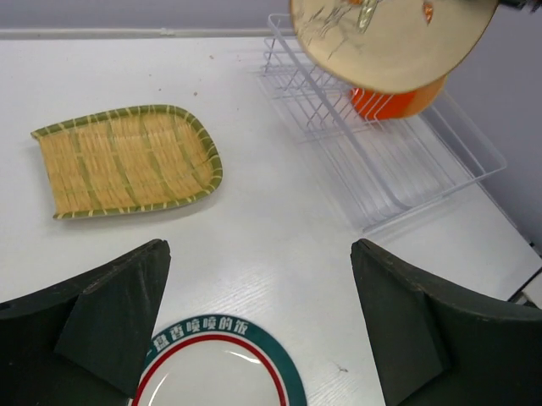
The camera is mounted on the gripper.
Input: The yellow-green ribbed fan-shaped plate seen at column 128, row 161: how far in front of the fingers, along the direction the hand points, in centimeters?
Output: 24.2cm
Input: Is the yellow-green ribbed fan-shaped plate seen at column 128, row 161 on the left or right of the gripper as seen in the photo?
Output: Left
